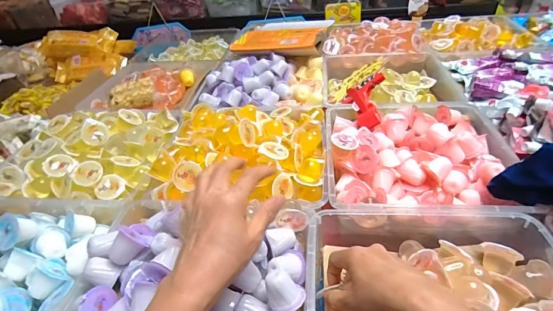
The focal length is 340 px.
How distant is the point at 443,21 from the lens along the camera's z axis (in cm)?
110.5

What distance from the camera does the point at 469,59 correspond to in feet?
2.877

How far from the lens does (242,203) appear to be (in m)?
0.325

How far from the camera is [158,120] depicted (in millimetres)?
726

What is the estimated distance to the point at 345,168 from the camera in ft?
1.932

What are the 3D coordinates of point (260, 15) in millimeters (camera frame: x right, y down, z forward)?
(-91, -809, 1934)

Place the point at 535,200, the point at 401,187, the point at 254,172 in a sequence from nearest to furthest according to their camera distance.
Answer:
the point at 254,172
the point at 535,200
the point at 401,187

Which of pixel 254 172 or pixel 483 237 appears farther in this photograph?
pixel 483 237

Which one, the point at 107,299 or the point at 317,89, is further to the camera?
the point at 317,89

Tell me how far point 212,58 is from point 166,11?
102.2 centimetres

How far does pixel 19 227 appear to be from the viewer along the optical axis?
450 mm

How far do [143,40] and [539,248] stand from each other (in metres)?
2.004

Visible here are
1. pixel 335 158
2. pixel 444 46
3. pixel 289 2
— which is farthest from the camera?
pixel 289 2

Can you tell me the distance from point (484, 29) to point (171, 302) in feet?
3.714

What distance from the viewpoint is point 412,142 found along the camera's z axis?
63.6cm

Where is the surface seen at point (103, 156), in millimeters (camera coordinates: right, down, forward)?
(-331, 2, 642)

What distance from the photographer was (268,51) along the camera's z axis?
3.101ft

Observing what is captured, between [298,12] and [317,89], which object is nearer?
[317,89]

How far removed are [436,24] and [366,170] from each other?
808mm

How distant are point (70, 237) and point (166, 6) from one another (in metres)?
1.680

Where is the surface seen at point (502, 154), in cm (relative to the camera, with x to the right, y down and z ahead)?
(38.9, -0.3, 57.7)

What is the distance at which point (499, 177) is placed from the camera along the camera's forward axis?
19.59 inches

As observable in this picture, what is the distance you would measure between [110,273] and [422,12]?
1.856 m
